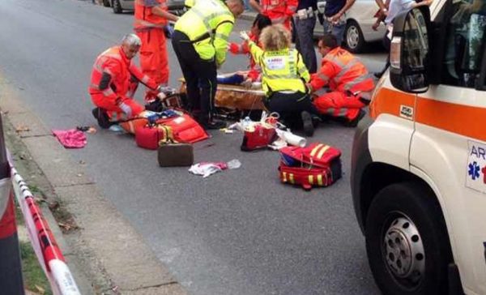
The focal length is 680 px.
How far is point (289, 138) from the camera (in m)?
7.207
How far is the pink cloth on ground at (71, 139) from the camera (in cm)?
763.7
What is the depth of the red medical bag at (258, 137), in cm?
723.4
